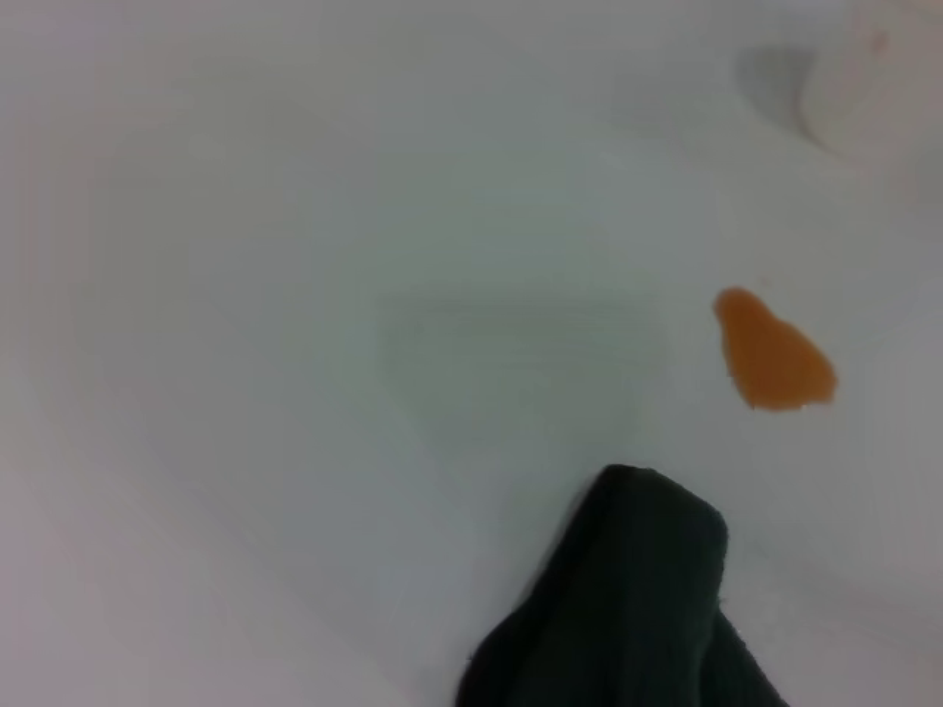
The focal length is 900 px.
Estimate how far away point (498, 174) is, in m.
0.354
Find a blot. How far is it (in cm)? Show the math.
Position in the image: (777, 368)
Endpoints: (715, 308), (810, 403)
Size in the image = sqrt((810 - 715)^2 + (403 - 308)^2) = 134 px
True size: about 4.7 cm
Depth = focal length * true size / size in the image = 900 * 4.7 / 134 = 31.6 cm
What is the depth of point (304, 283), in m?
0.304
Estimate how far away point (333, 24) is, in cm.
38.8
